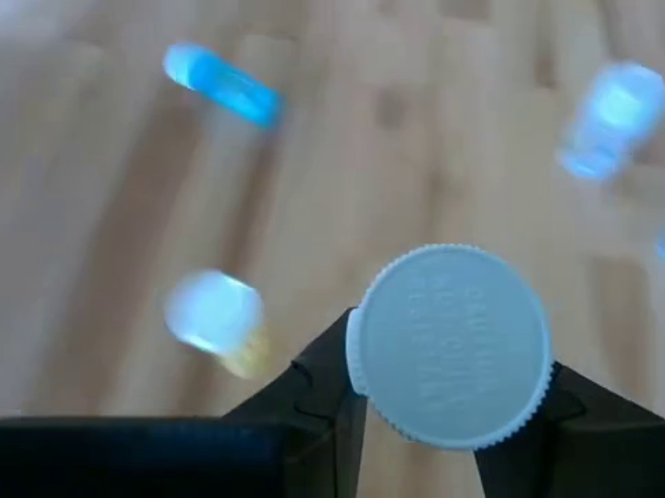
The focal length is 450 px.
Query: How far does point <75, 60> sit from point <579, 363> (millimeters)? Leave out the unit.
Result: 360
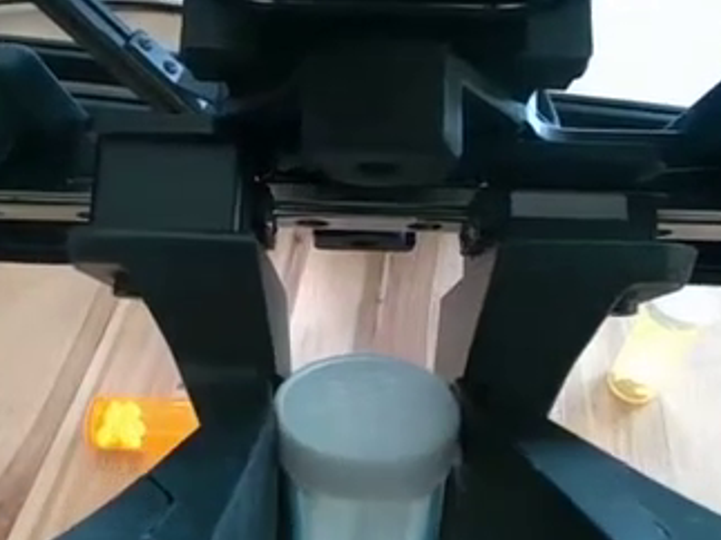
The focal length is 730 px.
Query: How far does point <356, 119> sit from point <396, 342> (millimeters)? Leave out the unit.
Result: 251
